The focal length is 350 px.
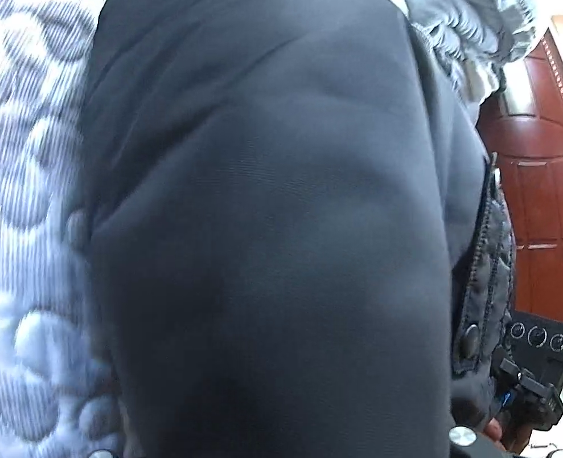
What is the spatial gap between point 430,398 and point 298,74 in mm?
75

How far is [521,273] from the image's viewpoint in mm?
1050

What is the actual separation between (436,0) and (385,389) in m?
0.966

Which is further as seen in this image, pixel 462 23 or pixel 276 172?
pixel 462 23

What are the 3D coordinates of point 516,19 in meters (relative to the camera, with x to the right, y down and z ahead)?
(0.632, -0.654, 0.713)

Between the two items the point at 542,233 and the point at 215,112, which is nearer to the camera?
the point at 215,112

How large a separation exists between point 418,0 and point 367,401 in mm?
958

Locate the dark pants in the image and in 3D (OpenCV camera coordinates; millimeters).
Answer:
[272,254], at (-2, 4, 62)

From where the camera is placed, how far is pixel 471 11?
75.1 cm

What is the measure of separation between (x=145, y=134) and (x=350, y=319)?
6.2 centimetres

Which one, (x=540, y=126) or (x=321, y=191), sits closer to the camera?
(x=321, y=191)

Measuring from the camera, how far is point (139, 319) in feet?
0.223

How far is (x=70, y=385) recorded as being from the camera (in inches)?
3.10

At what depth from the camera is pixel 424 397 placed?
5.9 centimetres

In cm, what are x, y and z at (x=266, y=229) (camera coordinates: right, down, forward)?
(-0.3, 0.0, 6.4)

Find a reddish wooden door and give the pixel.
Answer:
[546,185]

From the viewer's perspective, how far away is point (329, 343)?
5.8cm

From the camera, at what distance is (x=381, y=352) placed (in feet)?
0.194

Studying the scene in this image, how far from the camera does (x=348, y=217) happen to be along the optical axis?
0.066 m
